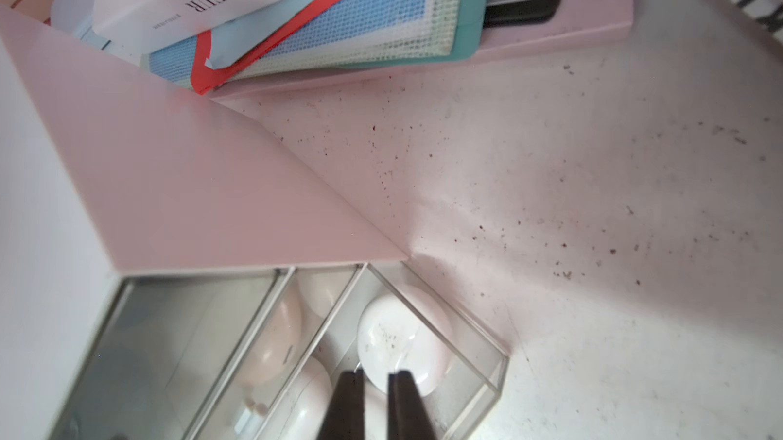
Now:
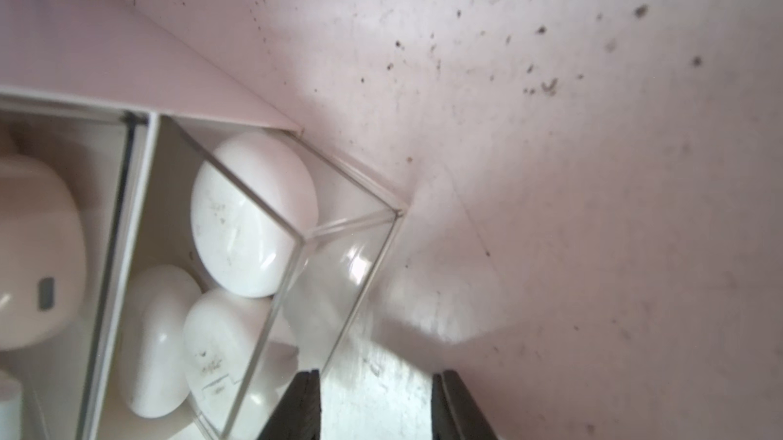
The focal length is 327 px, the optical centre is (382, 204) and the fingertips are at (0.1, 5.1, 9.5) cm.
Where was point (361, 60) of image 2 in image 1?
[456, 229]
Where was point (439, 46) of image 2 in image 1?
[506, 236]
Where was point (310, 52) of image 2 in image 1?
[421, 214]
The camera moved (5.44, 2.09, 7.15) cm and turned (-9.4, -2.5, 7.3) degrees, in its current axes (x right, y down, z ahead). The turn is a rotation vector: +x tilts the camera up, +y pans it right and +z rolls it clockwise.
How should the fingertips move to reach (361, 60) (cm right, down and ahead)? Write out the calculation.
Match in image 1: (456, 229)
Lens distortion: small
Without the rotation = (456, 229) rotated by (9.4, 2.5, -7.3) degrees = (471, 165)
Shift in x = 471 − 361 = 110 px
Pixels from centre = 471 − 382 = 89 px
Depth = (focal length × move right − pixels from centre × move ahead) ÷ shift = (327 × 5.44 − 89 × 7.15) ÷ 110 = (1778.88 − 636.35) ÷ 110 = 1142.53 ÷ 110 = 10.4 cm
Right of the camera ≈ -0.6 cm
Down from the camera ≈ -4.3 cm
Offset = (right, down, depth) − fingertips = (-0.6, -4.3, 10.4) − (0.1, 5.1, 9.5) = (-0.7, -9.4, 0.9) cm
Is that point where the fingertips would close? no
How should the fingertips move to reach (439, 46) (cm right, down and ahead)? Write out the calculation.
Match in image 1: (506, 236)
Lens distortion: small, but non-square pixels can throw off triangulation
Depth by eye ≈ 9.2 cm
Right of the camera ≈ 1.6 cm
Down from the camera ≈ -4.1 cm
Offset = (right, down, depth) − fingertips = (1.6, -4.1, 9.2) − (0.1, 5.1, 9.5) = (1.5, -9.2, -0.3) cm
Is that point where the fingertips would close? no
